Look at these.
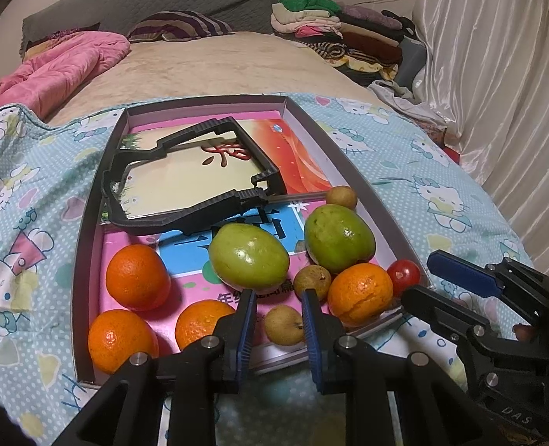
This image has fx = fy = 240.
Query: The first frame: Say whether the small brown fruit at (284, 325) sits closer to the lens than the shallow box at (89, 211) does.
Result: yep
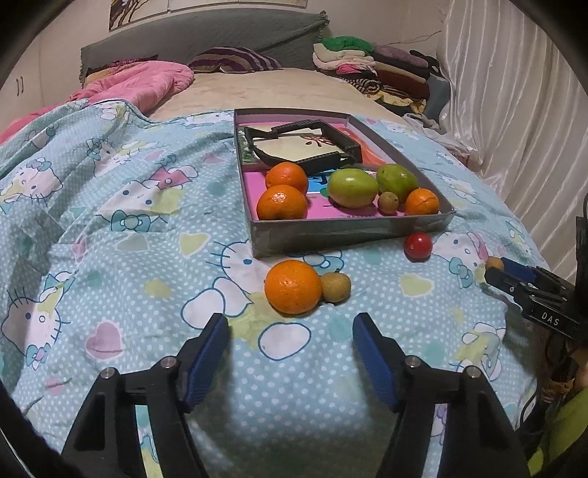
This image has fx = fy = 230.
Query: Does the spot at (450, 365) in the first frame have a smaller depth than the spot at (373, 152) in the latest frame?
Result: yep
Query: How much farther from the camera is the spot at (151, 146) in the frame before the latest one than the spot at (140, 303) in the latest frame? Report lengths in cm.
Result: 9.6 cm
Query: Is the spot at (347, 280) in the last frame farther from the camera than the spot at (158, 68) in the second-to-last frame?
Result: nope
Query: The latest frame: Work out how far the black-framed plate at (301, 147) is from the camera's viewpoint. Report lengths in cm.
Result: ~28.1 cm
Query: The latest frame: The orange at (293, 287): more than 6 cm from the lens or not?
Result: yep
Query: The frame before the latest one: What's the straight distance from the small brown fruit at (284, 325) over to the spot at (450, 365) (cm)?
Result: ~14.3 cm
